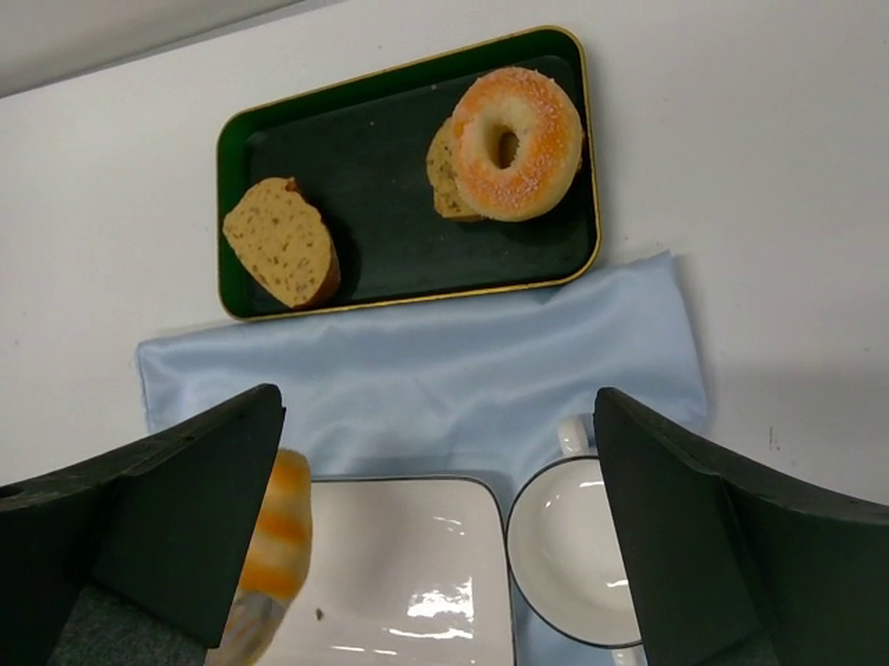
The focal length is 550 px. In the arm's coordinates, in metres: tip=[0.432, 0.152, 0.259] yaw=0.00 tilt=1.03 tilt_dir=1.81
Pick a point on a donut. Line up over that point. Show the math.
Donut: pixel (510, 103)
Where the gripper would land: (576, 395)
Offset right in the image ~ -0.027 m
Offset up in the image ~ 0.176 m
Image right, in the arm's axes = (cos(yaw), sin(yaw)) = (cos(0.00), sin(0.00)) = (1.000, 0.000)
Image up, in the arm's axes = (-sin(yaw), cos(yaw)) = (0.000, 1.000)
Move = offset right * image right + offset up * image up = -0.027 * (1.000, 0.000) + 0.176 * (0.000, 1.000) = (-0.027, 0.176) m
Target = tip + move = (0.432, 0.152) + (-0.027, 0.176) = (0.405, 0.328) m
Length of the move = sqrt((-0.027)**2 + 0.176**2) = 0.178 m
Lined up before moving (within 0.02 m)? 0.178 >= 0.02, so no
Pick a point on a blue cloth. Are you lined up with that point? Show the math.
Blue cloth: pixel (461, 385)
Where the gripper would land: (576, 395)
Offset right in the image ~ -0.081 m
Offset up in the image ~ 0.006 m
Image right, in the arm's axes = (cos(yaw), sin(yaw)) = (cos(0.00), sin(0.00)) = (1.000, 0.000)
Image up, in the arm's axes = (-sin(yaw), cos(yaw)) = (0.000, 1.000)
Move = offset right * image right + offset up * image up = -0.081 * (1.000, 0.000) + 0.006 * (0.000, 1.000) = (-0.081, 0.006) m
Target = tip + move = (0.432, 0.152) + (-0.081, 0.006) = (0.351, 0.158) m
Length of the move = sqrt((-0.081)**2 + 0.006**2) = 0.081 m
Lined up (within 0.02 m)? 0.081 >= 0.02, so no
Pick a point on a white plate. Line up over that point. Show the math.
White plate: pixel (409, 579)
Where the gripper would land: (576, 395)
Offset right in the image ~ -0.119 m
Offset up in the image ~ -0.130 m
Image right, in the arm's axes = (cos(yaw), sin(yaw)) = (cos(0.00), sin(0.00)) = (1.000, 0.000)
Image up, in the arm's axes = (-sin(yaw), cos(yaw)) = (0.000, 1.000)
Move = offset right * image right + offset up * image up = -0.119 * (1.000, 0.000) + (-0.130) * (0.000, 1.000) = (-0.119, -0.130) m
Target = tip + move = (0.432, 0.152) + (-0.119, -0.130) = (0.313, 0.022) m
Length of the move = sqrt((-0.119)**2 + (-0.130)**2) = 0.176 m
Lined up before moving (within 0.02 m)? 0.176 >= 0.02, so no
